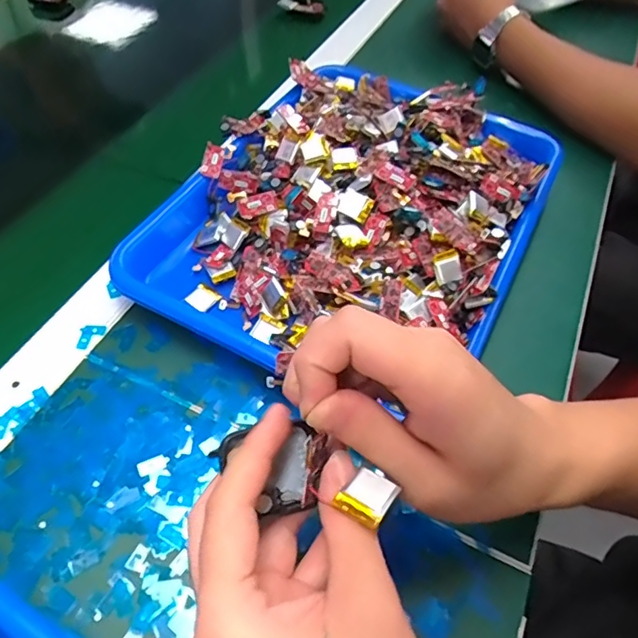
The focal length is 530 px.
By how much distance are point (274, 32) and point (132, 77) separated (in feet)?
3.388

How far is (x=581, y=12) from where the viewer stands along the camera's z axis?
0.754m

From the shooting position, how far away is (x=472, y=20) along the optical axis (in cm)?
58.4

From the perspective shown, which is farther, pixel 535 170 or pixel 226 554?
pixel 535 170

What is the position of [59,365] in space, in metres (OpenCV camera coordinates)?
(-0.169, 0.030, 0.342)

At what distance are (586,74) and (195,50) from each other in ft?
5.448

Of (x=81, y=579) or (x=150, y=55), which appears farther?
(x=150, y=55)

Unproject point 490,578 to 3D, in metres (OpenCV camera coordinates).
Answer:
(0.093, 0.141, 0.286)

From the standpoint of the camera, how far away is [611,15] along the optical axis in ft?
2.381

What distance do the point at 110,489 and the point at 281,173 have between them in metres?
0.257

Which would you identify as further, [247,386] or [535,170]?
[535,170]

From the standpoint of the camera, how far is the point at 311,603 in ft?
0.603

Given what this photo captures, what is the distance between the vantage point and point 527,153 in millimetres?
469

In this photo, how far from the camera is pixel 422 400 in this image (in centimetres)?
19.0

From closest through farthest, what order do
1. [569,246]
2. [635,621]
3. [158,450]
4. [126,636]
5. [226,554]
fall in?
[226,554] < [126,636] < [158,450] < [635,621] < [569,246]

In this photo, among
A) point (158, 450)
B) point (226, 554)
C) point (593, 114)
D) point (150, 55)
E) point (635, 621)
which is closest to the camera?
point (226, 554)

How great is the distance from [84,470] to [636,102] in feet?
1.833

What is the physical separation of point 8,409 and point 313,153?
27.5 cm

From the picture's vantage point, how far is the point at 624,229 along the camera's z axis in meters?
0.707

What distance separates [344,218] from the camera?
37.1 cm

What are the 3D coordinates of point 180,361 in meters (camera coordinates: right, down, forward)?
(-0.092, 0.029, 0.350)

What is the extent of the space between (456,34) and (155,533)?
615 millimetres

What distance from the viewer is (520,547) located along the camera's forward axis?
0.956ft
